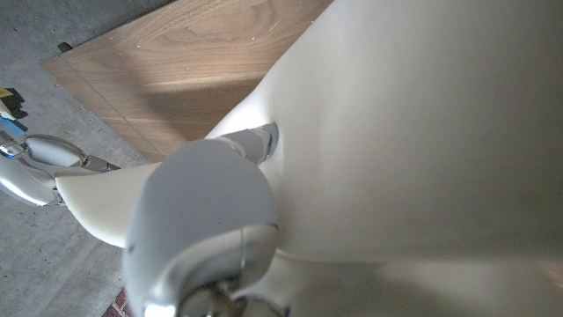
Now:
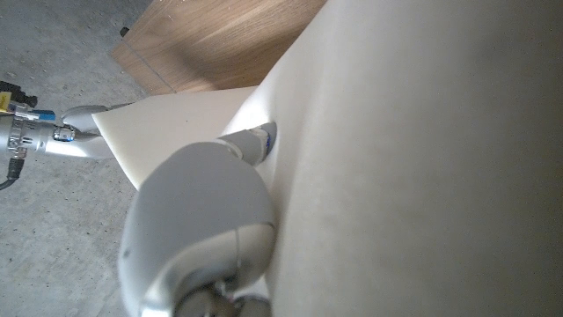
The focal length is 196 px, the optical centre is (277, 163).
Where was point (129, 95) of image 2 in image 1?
[64, 111]
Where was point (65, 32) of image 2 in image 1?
out of view
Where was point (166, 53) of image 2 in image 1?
[115, 83]
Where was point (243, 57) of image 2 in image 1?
[201, 109]
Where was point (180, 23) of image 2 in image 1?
[133, 63]
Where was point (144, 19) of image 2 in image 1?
[90, 48]
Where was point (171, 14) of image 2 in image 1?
[122, 53]
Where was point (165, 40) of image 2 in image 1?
[115, 72]
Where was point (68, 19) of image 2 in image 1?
out of view
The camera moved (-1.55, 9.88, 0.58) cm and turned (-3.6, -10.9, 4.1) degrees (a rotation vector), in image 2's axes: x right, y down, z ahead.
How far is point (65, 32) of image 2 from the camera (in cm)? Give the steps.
Same point in image 1: out of view, so can't triangulate
Estimated depth ≈ 71.4 cm
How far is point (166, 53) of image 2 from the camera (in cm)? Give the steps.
Same point in image 1: (115, 83)
Lens distortion: small, but non-square pixels can throw off triangulation
Estimated depth ≈ 60.2 cm
